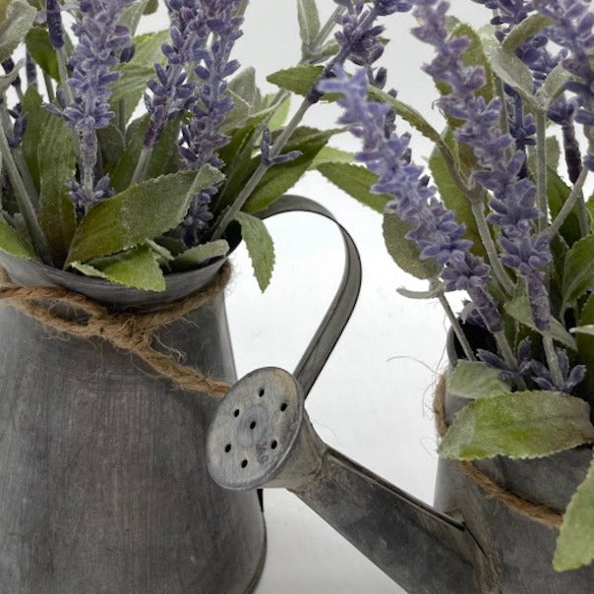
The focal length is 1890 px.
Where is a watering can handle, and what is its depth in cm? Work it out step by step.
Location: (338, 302)
Edges: (310, 388), (317, 203)
Apparent span = sqrt((317 - 310)**2 + (388 - 203)**2) = 185 px
Physical span ~ 5.0 cm
Depth = focal length * physical span / apparent span = 1890 * 5.0 / 185 = 51.1 cm
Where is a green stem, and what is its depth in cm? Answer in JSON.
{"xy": [20, 190], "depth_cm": 47.7}
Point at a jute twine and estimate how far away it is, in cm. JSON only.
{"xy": [110, 323], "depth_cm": 49.1}
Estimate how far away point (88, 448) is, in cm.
51.3
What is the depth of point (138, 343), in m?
0.494
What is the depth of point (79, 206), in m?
0.492
